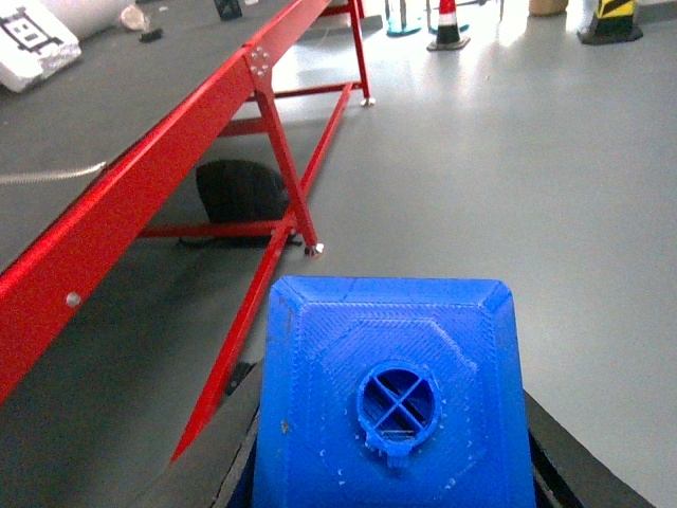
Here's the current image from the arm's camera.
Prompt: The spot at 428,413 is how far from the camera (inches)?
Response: Maybe 2.5 inches.

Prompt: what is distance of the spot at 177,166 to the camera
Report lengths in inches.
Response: That's 34.4 inches.

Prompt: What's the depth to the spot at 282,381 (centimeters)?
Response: It's about 6.7 centimeters away.

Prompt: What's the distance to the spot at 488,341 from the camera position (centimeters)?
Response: 6.7 centimeters.

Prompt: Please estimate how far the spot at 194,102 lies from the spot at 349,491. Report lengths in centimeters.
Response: 100.2 centimeters

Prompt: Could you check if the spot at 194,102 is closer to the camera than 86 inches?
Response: Yes.

